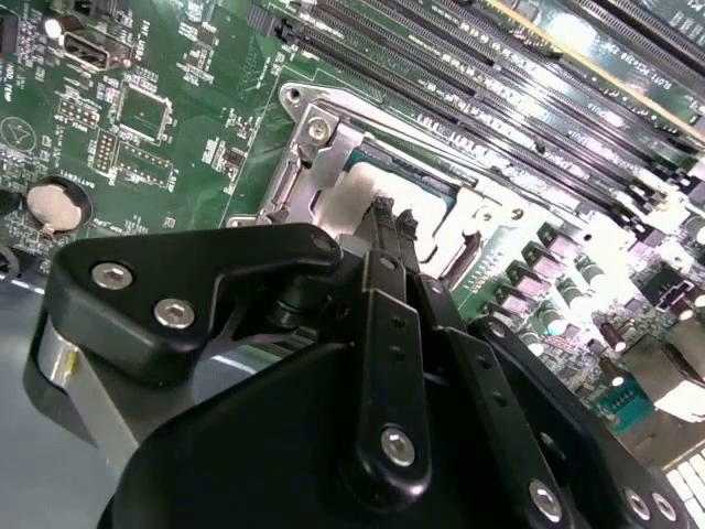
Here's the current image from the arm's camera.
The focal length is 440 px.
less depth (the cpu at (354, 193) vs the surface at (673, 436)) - the cpu at (354, 193)
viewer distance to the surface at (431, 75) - 14.2 cm
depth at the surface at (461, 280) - 18.8 cm
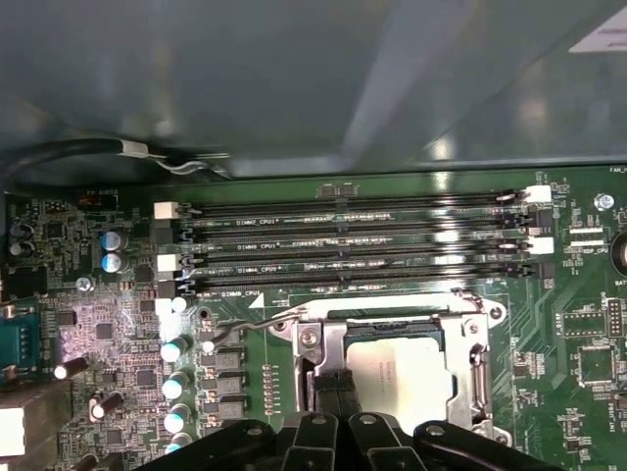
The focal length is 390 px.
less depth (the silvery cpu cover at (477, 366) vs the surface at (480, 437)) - the surface at (480, 437)
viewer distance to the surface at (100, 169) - 13.8 cm
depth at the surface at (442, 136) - 12.4 cm
